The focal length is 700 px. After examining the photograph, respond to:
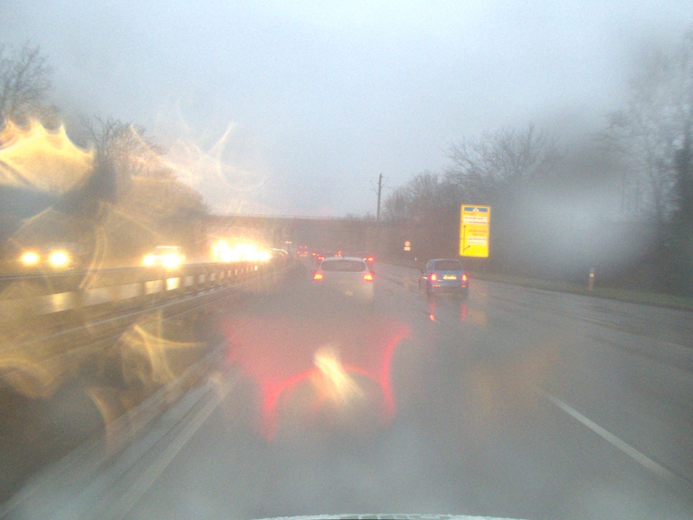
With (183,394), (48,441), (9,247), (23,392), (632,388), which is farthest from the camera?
(9,247)

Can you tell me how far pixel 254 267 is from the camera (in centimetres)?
2536

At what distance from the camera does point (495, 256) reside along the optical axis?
60085mm

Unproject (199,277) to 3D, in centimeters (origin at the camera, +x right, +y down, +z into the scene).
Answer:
(-311, 35, 1487)

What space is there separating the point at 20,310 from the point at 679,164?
1195 inches

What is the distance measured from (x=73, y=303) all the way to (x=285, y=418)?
118 inches

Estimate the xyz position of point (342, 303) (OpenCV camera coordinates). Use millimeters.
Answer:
(-95, 1067, 17852)

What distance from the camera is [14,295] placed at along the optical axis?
614 cm

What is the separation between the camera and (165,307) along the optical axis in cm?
1203

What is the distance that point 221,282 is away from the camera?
17413mm

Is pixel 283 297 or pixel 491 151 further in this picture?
pixel 491 151

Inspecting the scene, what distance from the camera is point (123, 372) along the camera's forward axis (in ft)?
27.8

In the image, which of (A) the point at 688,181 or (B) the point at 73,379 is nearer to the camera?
(B) the point at 73,379

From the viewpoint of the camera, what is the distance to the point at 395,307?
17.9 meters

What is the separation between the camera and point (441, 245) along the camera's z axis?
60.7 m

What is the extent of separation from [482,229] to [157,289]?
50.7m

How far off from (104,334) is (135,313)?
59.2 inches

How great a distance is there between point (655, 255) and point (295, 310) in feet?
77.6

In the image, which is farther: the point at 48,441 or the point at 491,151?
the point at 491,151

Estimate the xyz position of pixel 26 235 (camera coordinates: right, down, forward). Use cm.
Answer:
(-2089, -156, 4601)

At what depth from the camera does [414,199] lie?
199ft

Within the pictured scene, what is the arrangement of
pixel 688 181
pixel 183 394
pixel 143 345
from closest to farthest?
pixel 183 394, pixel 143 345, pixel 688 181

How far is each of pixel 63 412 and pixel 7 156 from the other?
47.1 meters
